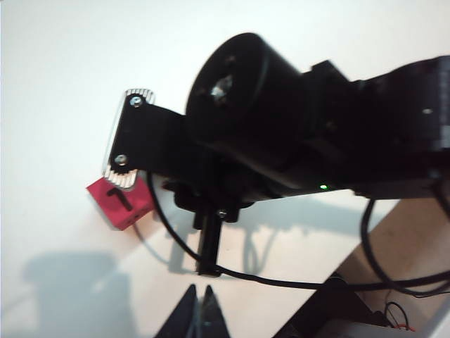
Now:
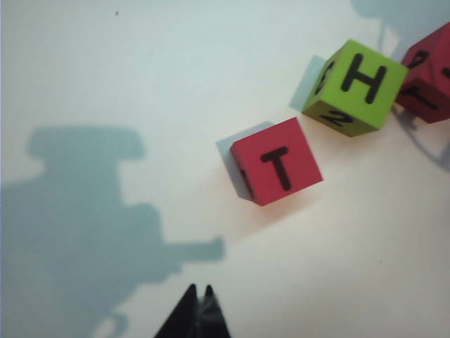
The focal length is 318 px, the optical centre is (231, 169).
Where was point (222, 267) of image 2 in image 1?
[107, 287]
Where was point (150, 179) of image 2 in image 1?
[39, 234]
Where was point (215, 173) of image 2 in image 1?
[90, 218]
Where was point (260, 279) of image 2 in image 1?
[139, 288]
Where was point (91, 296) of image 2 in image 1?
out of view
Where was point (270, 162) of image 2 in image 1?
[114, 195]
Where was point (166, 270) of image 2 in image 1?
[63, 301]
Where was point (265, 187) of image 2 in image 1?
[113, 213]
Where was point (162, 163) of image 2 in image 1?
[47, 220]
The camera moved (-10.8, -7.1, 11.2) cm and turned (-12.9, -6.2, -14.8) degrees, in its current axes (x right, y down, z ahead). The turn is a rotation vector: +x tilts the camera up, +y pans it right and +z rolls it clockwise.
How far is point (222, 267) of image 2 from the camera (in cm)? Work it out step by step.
Same point in image 1: (107, 287)
Lens distortion: small
With the camera's turn undone = (107, 287) rotated by (12.9, 6.2, 14.8) degrees = (135, 181)
Disparity in x = 135 − 222 = -87 px
Pixels from centre = 135 − 231 = -96 px
Depth = (focal length × move right − pixels from centre × move ahead) / disparity = (318 × (-10.8) − (-96) × 11.2) / (-87) = (-3434.4 − (-1075.2)) / (-87) = -2359.2 / (-87) = 27.1 cm
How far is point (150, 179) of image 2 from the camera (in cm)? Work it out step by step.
Same point in image 1: (39, 234)
Lens distortion: small
With the camera's turn undone = (39, 234) rotated by (12.9, 6.2, 14.8) degrees = (83, 117)
Disparity in x = 83 − 150 = -67 px
Pixels from centre = 83 − 231 = -148 px
Depth = (focal length × move right − pixels from centre × move ahead) / disparity = (318 × (-10.8) − (-148) × 11.2) / (-67) = (-3434.4 − (-1657.6)) / (-67) = -1776.8 / (-67) = 26.5 cm
